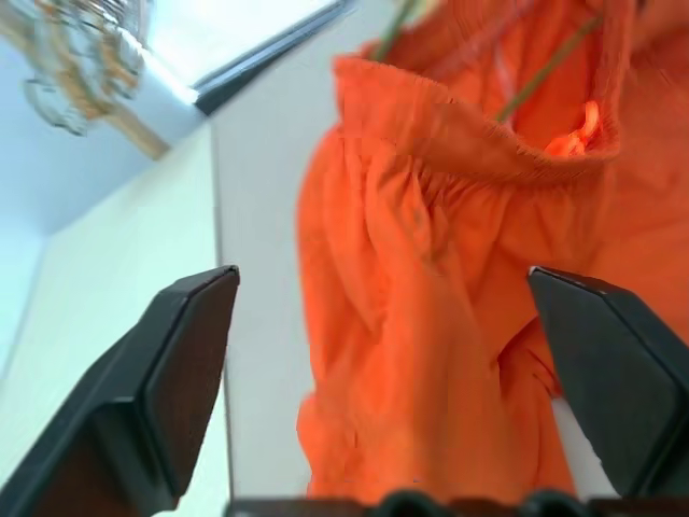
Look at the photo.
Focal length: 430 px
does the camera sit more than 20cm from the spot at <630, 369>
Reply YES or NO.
NO.

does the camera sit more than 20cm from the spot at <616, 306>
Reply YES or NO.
NO.

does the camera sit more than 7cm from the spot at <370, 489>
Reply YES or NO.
YES.

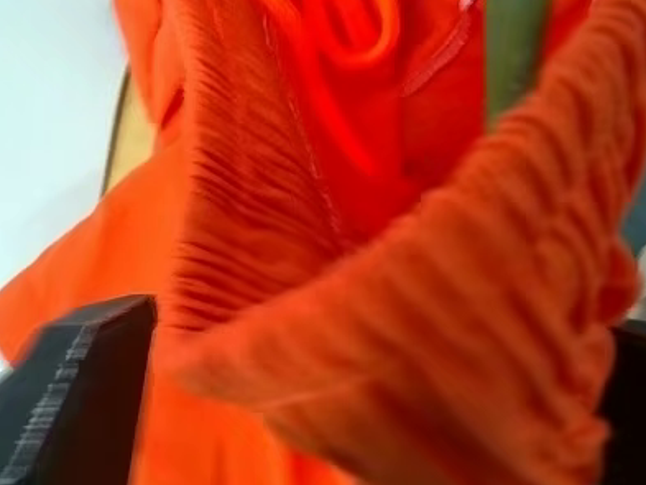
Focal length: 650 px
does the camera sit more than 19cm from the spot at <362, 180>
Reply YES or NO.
NO.

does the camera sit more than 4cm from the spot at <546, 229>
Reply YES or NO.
YES.

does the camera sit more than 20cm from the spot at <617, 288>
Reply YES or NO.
NO.

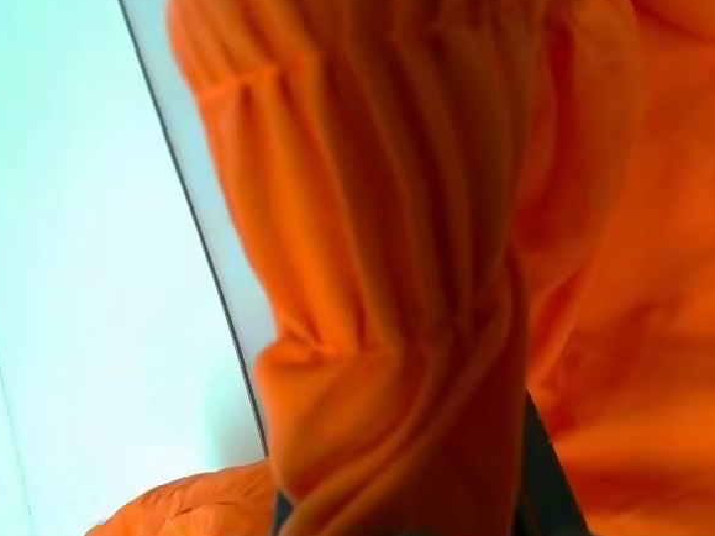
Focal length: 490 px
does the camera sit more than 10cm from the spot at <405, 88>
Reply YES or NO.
NO.

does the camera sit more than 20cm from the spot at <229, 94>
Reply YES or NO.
NO.

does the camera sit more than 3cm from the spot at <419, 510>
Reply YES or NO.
YES.

